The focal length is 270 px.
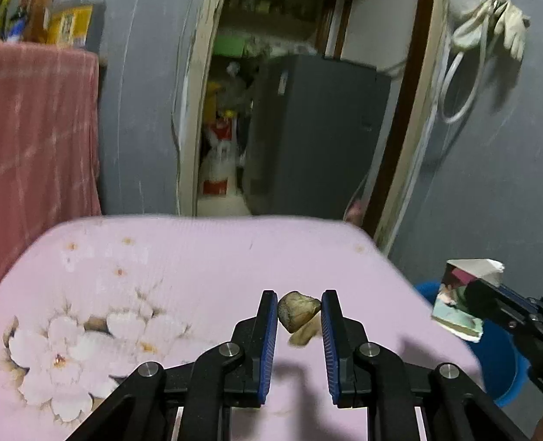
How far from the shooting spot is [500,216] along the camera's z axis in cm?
57.8

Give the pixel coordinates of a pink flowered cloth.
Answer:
(130,286)

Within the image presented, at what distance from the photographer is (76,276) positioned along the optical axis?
0.200 meters

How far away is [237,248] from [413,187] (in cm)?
80.7

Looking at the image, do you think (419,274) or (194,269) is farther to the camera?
(419,274)

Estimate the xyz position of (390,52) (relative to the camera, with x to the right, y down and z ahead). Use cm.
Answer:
(57.8, -87.0, 105.8)

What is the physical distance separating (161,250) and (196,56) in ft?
1.627

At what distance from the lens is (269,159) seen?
1.183m

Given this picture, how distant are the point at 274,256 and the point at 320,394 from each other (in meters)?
0.166

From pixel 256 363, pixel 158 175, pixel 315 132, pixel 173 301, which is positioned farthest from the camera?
pixel 315 132

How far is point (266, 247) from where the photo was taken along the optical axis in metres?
0.303

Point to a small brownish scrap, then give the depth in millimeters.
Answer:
(297, 314), 118 millimeters

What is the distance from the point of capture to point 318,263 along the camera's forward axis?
0.285m

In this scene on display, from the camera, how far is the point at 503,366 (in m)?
0.274

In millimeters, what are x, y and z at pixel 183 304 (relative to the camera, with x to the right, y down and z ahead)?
(-77, 71, 213)

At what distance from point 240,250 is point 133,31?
1.889 feet

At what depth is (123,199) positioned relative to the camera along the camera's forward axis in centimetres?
63.0

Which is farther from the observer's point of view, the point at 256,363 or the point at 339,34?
the point at 339,34

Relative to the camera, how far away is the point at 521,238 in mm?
500
